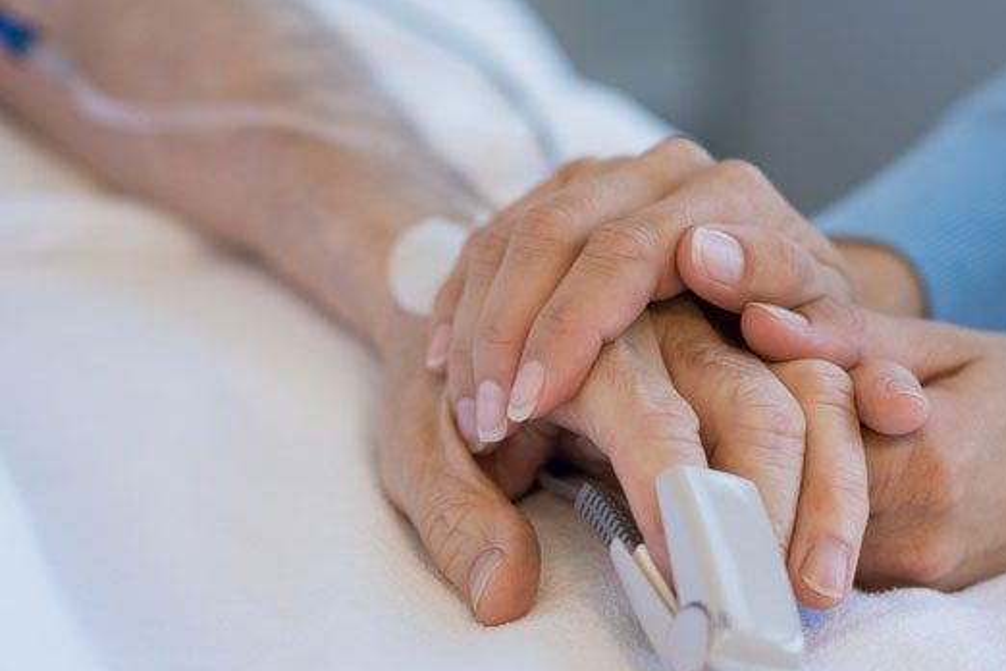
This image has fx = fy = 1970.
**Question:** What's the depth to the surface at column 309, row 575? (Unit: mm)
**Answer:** 494 mm

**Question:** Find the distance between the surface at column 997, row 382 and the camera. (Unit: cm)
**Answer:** 52.9 cm

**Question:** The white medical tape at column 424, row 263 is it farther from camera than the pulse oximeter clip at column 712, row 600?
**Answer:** Yes

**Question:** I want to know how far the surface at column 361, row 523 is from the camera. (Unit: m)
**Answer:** 0.519 m

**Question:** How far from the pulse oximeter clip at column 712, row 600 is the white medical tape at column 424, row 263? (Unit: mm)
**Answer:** 210 mm

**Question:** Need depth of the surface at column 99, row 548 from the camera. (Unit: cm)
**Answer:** 50.3 cm

